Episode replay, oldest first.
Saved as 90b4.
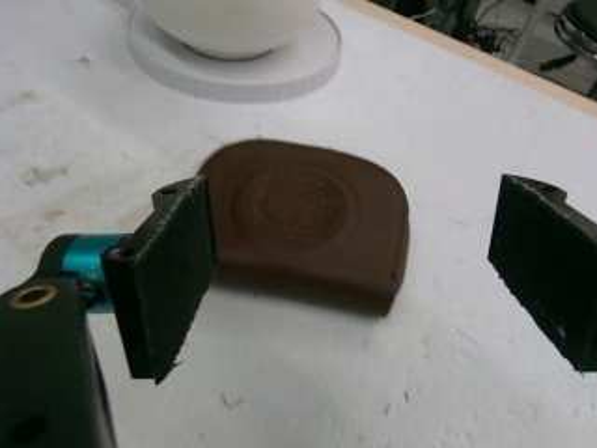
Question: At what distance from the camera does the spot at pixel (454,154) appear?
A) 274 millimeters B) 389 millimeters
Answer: A) 274 millimeters

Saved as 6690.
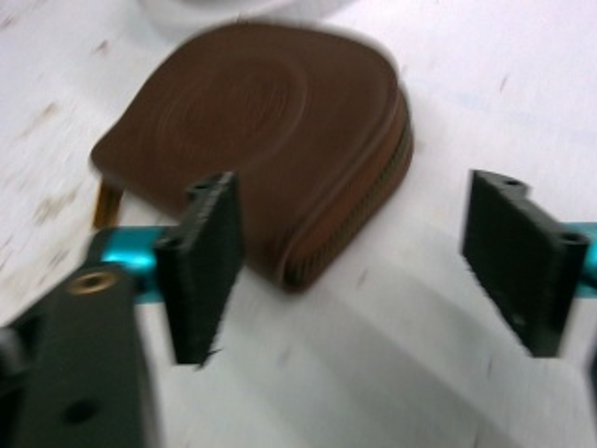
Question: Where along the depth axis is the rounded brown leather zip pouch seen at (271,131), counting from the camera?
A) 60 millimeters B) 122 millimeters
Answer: B) 122 millimeters

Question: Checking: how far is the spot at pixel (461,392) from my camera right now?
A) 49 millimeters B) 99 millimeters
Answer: B) 99 millimeters

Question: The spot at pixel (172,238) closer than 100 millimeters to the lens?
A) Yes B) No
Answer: A) Yes

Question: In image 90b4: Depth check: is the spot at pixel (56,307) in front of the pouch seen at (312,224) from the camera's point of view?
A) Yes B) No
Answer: A) Yes

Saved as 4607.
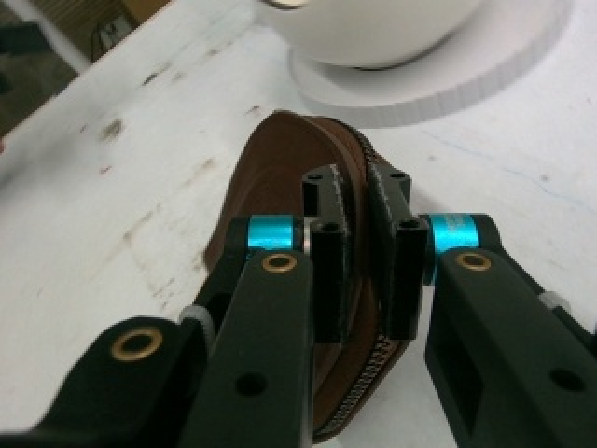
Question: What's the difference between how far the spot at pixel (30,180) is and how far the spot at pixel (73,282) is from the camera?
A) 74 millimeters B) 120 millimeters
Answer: B) 120 millimeters

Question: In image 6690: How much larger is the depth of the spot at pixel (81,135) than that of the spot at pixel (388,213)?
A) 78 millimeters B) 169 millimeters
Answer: A) 78 millimeters

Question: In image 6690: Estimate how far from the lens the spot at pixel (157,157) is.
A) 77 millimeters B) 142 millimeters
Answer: B) 142 millimeters

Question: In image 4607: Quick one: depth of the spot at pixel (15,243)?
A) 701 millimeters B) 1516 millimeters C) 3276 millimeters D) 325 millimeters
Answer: D) 325 millimeters

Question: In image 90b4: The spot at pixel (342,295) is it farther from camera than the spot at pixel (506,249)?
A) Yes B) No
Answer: A) Yes

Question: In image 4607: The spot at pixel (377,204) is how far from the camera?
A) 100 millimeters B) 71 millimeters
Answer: A) 100 millimeters

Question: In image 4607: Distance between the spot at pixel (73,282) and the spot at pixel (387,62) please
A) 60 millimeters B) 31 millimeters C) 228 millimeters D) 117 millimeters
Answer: C) 228 millimeters

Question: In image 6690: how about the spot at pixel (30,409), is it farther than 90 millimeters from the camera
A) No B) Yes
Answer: A) No

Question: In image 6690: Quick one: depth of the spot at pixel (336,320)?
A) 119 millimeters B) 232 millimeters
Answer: A) 119 millimeters

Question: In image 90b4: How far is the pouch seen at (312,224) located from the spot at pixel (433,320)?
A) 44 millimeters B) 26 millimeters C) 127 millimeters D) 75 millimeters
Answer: D) 75 millimeters

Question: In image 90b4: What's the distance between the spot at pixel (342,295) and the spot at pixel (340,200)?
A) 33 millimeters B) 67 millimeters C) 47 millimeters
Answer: C) 47 millimeters

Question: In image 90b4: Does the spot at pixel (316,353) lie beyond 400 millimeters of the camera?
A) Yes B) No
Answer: B) No

